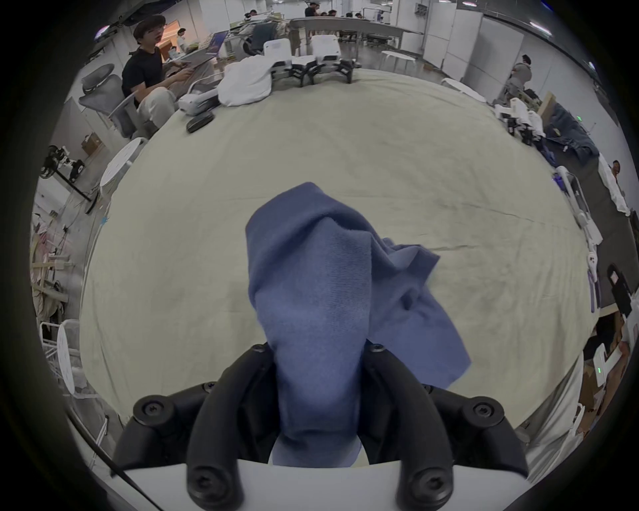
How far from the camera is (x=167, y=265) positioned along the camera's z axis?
0.739 ft

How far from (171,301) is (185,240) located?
0.308 feet

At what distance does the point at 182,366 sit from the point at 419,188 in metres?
0.427

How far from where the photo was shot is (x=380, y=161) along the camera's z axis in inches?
11.12

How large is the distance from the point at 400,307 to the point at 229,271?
202mm

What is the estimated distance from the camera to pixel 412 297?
17.1 cm

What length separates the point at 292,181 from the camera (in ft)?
0.883

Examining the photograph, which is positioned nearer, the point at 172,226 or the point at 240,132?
the point at 172,226

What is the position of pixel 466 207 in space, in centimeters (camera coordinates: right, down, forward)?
(24.5, -8.1, 24.6)

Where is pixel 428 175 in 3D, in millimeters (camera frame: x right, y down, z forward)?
(186, -137, 271)

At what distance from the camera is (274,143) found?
31.0cm

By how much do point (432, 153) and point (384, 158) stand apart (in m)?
0.117

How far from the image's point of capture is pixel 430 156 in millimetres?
291

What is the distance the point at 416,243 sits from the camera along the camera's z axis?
0.226 metres

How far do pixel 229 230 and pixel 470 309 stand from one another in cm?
34.3

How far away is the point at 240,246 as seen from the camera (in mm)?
232

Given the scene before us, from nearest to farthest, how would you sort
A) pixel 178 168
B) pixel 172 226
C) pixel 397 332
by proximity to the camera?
1. pixel 397 332
2. pixel 172 226
3. pixel 178 168

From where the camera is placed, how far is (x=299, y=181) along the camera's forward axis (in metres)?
0.269

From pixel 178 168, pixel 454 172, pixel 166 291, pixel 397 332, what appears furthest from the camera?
pixel 178 168

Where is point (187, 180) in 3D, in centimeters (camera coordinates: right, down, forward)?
(-25.8, -14.8, 29.1)

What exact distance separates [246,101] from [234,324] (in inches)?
22.38

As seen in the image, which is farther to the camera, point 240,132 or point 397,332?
point 240,132

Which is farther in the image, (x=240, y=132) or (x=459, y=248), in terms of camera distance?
(x=240, y=132)
